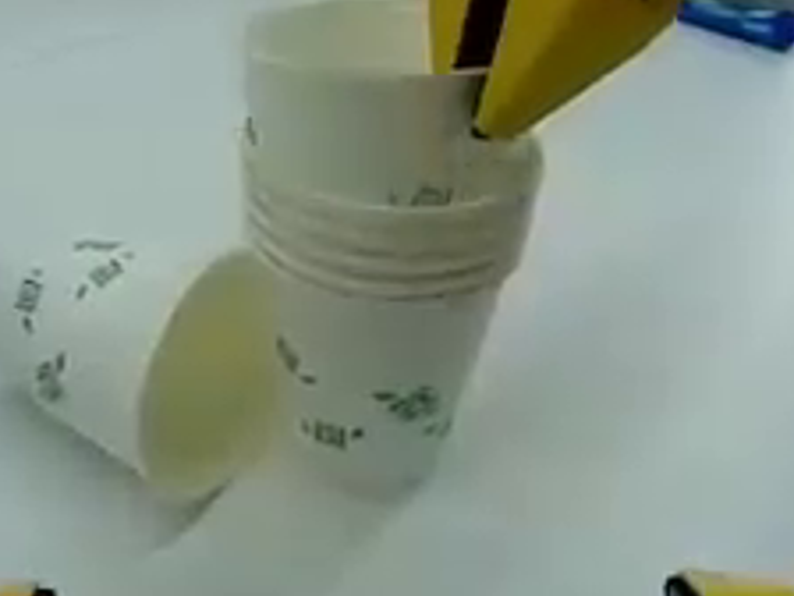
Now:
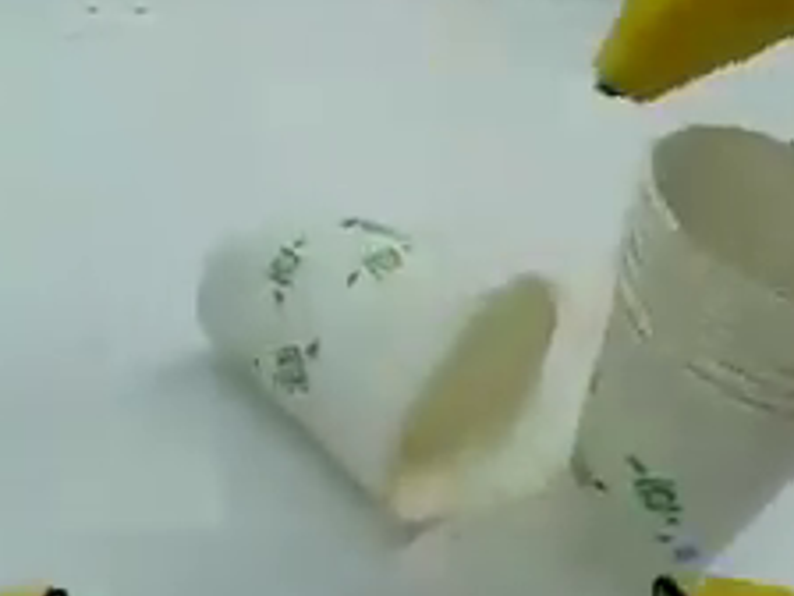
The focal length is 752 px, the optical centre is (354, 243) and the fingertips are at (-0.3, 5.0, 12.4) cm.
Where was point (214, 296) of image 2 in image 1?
out of view
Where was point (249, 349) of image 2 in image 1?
[21, 372]
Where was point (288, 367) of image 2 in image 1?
[46, 381]
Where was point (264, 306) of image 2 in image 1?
[18, 333]
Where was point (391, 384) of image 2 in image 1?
[125, 379]
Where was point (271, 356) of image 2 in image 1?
[33, 375]
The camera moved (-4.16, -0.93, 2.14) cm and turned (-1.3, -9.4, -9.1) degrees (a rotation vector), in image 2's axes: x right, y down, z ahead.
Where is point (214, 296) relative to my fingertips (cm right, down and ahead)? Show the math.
Match in image 1: out of view, so can't triangulate
Depth by eye ≈ 21.4 cm
Right of the camera = (x - centre x) * depth / focal length = (214 - 354) * 21.4 / 752 = -4.0 cm
Down from the camera = (y - centre y) * depth / focal length = (296 - 243) * 21.4 / 752 = 1.5 cm
From the fingertips = (right, down, depth) - fingertips = (-4.0, 1.5, 21.4) - (-0.3, 5.0, 12.4) = (-3.7, -3.5, 9.0) cm
Between the fingers? no
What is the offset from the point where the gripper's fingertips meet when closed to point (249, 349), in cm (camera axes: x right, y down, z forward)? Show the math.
Match in image 1: (21, 372)
Lens distortion: too large to triangulate
Depth by eye ≈ 20.6 cm
Right of the camera = (x - centre x) * depth / focal length = (249 - 354) * 20.6 / 752 = -2.9 cm
Down from the camera = (y - centre y) * depth / focal length = (349 - 243) * 20.6 / 752 = 2.9 cm
From the fingertips = (right, down, depth) - fingertips = (-2.9, 2.9, 20.6) - (-0.3, 5.0, 12.4) = (-2.6, -2.1, 8.2) cm
Between the fingers? no
